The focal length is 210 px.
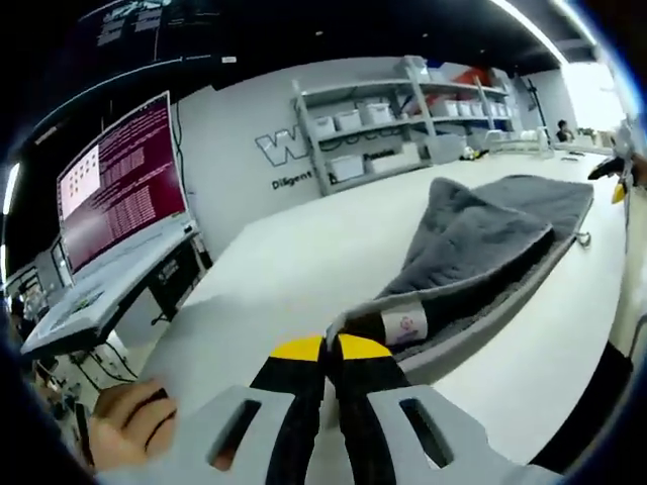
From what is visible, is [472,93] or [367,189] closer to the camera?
[367,189]

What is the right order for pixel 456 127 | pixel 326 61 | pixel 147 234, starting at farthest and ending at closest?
pixel 456 127 → pixel 326 61 → pixel 147 234

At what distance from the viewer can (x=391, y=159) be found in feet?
8.101

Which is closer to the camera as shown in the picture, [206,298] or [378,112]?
[206,298]

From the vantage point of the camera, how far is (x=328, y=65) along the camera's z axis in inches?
95.10

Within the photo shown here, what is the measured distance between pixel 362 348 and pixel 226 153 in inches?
113.46

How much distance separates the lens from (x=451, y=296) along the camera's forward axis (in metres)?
0.142

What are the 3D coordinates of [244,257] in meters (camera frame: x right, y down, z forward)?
(-0.215, 0.038, 0.520)

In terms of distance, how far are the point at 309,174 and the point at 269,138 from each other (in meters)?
0.731

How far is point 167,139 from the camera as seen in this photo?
0.755 ft

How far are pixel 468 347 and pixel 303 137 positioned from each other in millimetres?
2904

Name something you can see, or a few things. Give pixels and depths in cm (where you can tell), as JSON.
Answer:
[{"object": "laptop", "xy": [111, 202]}, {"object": "small white label", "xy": [402, 325], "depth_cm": 13.0}]

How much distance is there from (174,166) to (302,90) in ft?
9.834

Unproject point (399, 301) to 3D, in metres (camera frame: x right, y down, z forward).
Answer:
(0.050, 0.042, 0.140)

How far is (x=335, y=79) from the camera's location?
2.481 m

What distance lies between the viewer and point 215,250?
2.489m

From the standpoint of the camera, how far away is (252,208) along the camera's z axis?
8.591 ft

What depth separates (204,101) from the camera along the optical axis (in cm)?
208.4
